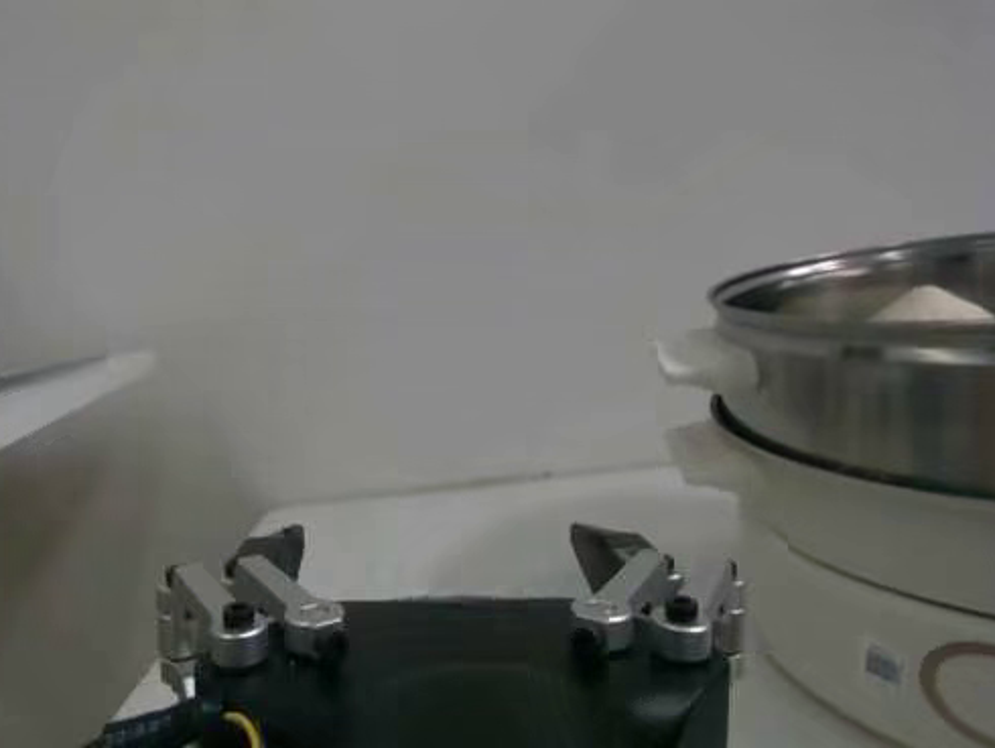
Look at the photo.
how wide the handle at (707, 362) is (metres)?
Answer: 0.050 m.
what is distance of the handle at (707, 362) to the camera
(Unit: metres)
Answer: 0.365 m.
